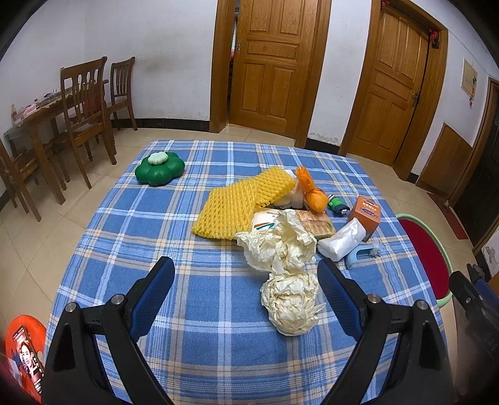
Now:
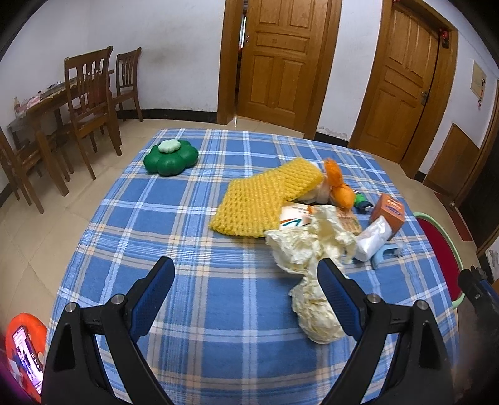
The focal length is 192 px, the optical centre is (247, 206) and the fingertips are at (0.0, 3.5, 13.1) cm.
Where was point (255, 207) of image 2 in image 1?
[230, 213]
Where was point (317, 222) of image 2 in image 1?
[280, 225]
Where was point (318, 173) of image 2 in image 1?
[289, 180]
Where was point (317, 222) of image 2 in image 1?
[280, 224]
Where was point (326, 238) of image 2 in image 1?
[290, 239]
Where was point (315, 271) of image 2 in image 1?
[278, 268]
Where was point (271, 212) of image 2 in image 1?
[243, 216]
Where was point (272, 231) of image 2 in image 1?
[241, 233]
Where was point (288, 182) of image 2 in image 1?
[262, 189]
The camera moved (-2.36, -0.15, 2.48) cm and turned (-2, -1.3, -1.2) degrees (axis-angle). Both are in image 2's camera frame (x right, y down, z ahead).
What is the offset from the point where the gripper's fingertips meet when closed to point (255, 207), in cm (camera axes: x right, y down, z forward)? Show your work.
In image 1: (230, 213)
Lens distortion: small
With the camera's turn undone = (230, 213) rotated by (2, 1.3, 1.2) degrees = (234, 206)
Shift in x = 234 - 255 = -21 px
Pixels from centre = 234 - 247 = -13 px
Depth = (focal length * move right - pixels from centre * move ahead) / shift = (192 * (-2.36) - (-13) * 2.48) / (-21) = (-453.12 - (-32.24)) / (-21) = -420.88 / (-21) = 20.0 cm
Right of the camera = (x - centre x) * depth / focal length = (255 - 247) * 20.0 / 192 = 0.8 cm
Down from the camera = (y - centre y) * depth / focal length = (207 - 206) * 20.0 / 192 = 0.1 cm
Offset = (right, down, depth) - fingertips = (0.8, 0.1, 20.0) - (0.0, 3.5, 13.1) = (0.8, -3.4, 6.9) cm
Between the fingers? no
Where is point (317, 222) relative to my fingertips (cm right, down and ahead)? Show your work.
In image 1: (280, 225)
Lens distortion: too large to triangulate
Depth by eye ≈ 15.1 cm
Right of the camera ≈ 5.8 cm
Down from the camera ≈ 1.4 cm
Offset = (right, down, depth) - fingertips = (5.8, 1.4, 15.1) - (0.0, 3.5, 13.1) = (5.8, -2.1, 2.0) cm
Between the fingers? no
